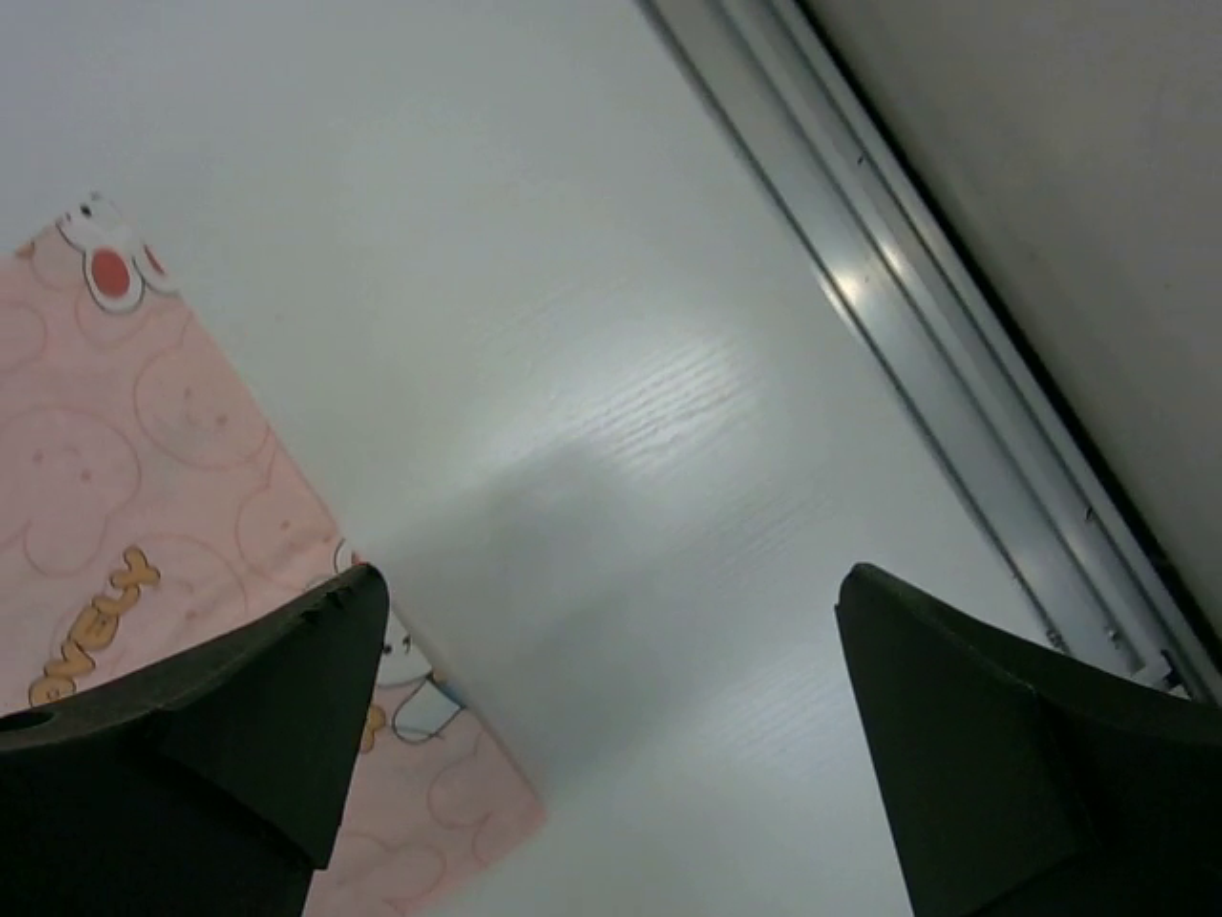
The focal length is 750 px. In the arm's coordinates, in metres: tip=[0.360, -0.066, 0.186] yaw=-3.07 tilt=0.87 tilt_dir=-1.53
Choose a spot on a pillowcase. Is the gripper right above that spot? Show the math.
Pillowcase: pixel (132, 497)
Where the gripper would land: (600, 524)
Offset right in the picture ≈ -0.213 m
Offset up in the picture ≈ 0.016 m
Picture right, in the arm's axes = (cos(yaw), sin(yaw)) = (cos(-3.07), sin(-3.07)) = (-0.997, -0.072)
Picture up, in the arm's axes = (-sin(yaw), cos(yaw)) = (0.072, -0.997)
Move = offset right × picture right + offset up × picture up = -0.213 × (-0.997, -0.072) + 0.016 × (0.072, -0.997) = (0.214, -0.001) m
New position = tip + move = (0.360, -0.066) + (0.214, -0.001) = (0.574, -0.067) m
Length of the move = √(0.214² + (-0.001)²) = 0.214 m
Lined up (within 0.02 m)? 0.214 ≥ 0.02, so no
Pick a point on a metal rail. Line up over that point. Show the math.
Metal rail: pixel (917, 249)
Where the gripper would land: (600, 524)
Offset right in the picture ≈ 0.157 m
Offset up in the picture ≈ 0.132 m
Picture right, in the arm's axes = (cos(yaw), sin(yaw)) = (cos(-3.07), sin(-3.07)) = (-0.997, -0.072)
Picture up, in the arm's axes = (-sin(yaw), cos(yaw)) = (0.072, -0.997)
Move = offset right × picture right + offset up × picture up = 0.157 × (-0.997, -0.072) + 0.132 × (0.072, -0.997) = (-0.147, -0.143) m
New position = tip + move = (0.360, -0.066) + (-0.147, -0.143) = (0.213, -0.209) m
Length of the move = √((-0.147)² + (-0.143)²) = 0.205 m
Already lined up (within 0.02 m)? 0.205 ≥ 0.02, so no
